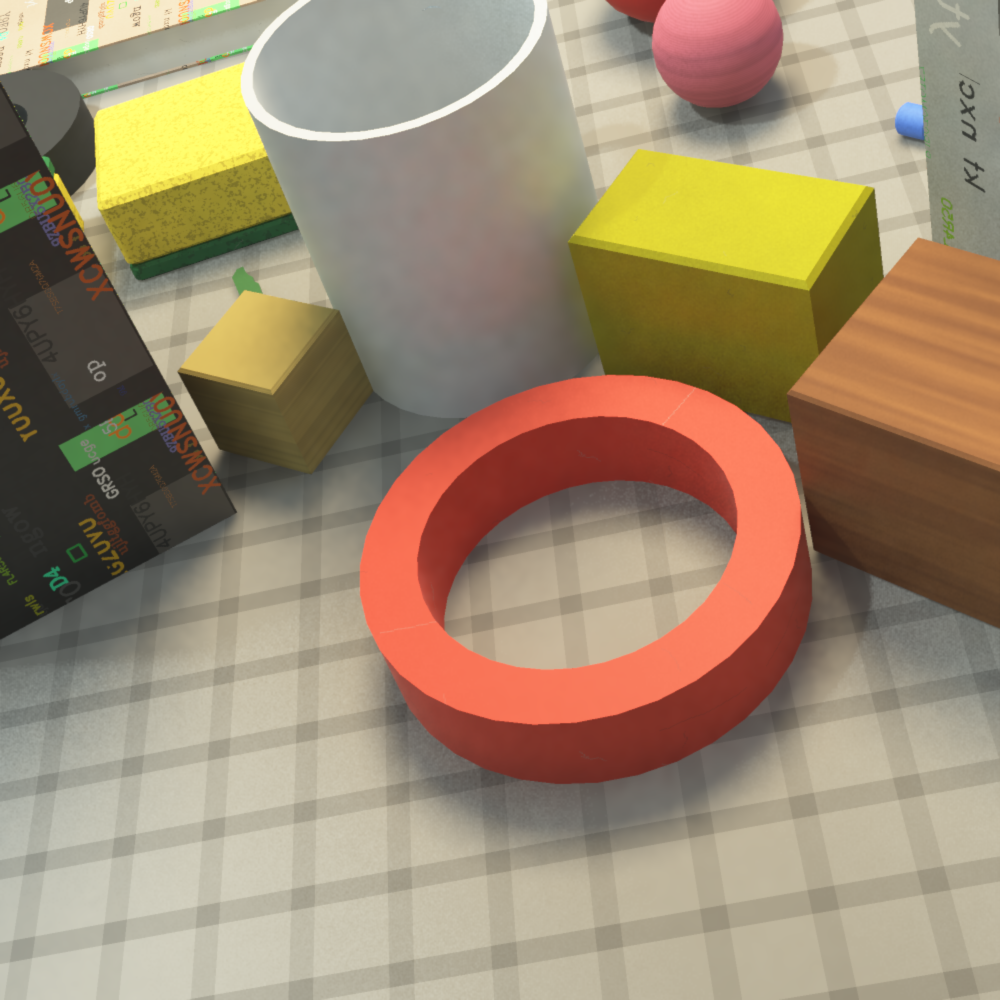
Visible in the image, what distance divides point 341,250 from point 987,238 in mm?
162

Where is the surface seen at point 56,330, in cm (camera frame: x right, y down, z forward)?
(-10.5, -4.0, 39.7)

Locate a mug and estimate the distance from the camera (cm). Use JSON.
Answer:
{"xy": [433, 191], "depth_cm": 40.3}

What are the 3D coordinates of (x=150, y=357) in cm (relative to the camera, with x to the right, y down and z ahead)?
(-8.6, -3.5, 41.3)

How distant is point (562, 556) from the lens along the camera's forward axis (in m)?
0.418

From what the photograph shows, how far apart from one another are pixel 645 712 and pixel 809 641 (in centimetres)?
5.0

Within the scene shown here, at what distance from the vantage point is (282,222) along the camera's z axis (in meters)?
0.532

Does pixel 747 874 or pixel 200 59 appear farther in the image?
pixel 200 59

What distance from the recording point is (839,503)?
37.7 centimetres

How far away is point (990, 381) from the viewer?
1.140 feet

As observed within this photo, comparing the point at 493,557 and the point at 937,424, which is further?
the point at 493,557

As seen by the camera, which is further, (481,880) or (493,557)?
(493,557)

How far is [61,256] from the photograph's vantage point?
386mm

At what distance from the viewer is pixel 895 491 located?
360mm

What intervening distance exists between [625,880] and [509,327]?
153mm

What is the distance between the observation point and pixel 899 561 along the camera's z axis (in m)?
0.378

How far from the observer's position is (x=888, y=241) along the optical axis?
46.5cm

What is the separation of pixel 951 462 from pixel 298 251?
0.833 feet
